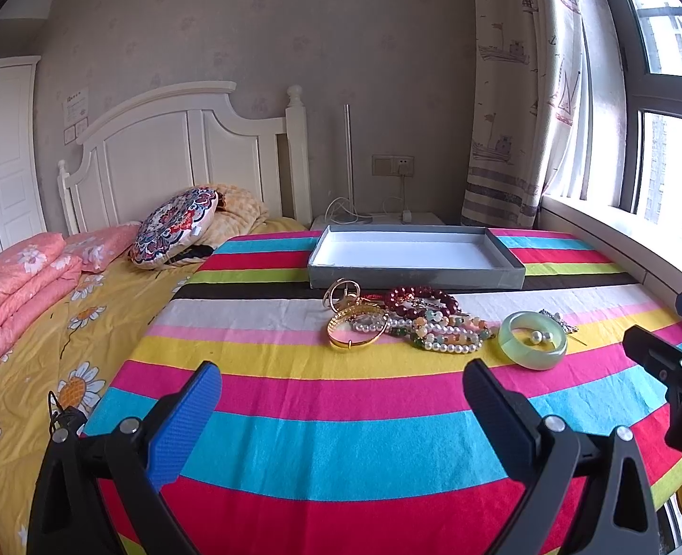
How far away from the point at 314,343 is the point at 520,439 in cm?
23.8

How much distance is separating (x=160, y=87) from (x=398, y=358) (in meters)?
1.444

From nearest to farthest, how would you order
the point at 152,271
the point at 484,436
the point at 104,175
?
the point at 484,436, the point at 152,271, the point at 104,175

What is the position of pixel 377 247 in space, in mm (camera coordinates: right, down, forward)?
(61, -51, 488)

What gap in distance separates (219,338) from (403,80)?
1153 millimetres

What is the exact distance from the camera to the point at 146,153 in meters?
1.061

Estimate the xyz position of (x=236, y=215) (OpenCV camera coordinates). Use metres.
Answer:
(-0.385, -0.230, 1.018)

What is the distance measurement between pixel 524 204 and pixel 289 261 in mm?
653

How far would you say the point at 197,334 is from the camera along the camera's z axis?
0.988 feet

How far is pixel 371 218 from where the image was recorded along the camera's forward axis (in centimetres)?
113.2

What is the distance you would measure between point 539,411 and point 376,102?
116.3 cm

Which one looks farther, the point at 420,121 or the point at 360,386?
the point at 420,121

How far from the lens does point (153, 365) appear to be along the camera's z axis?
0.830 ft

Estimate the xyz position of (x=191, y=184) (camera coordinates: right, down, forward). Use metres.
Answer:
(-0.665, -0.418, 1.139)

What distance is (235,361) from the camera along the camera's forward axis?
264 mm

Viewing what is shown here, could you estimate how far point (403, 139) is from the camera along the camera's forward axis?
1.082m

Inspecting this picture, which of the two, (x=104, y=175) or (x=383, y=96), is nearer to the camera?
(x=383, y=96)

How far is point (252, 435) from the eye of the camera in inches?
7.49

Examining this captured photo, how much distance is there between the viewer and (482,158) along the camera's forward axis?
84.6 cm

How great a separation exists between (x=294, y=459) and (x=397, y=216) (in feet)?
3.500

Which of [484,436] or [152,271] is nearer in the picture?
[484,436]

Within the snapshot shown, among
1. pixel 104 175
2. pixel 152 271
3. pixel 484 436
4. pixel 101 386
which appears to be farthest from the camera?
pixel 104 175

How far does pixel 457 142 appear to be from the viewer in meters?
1.073
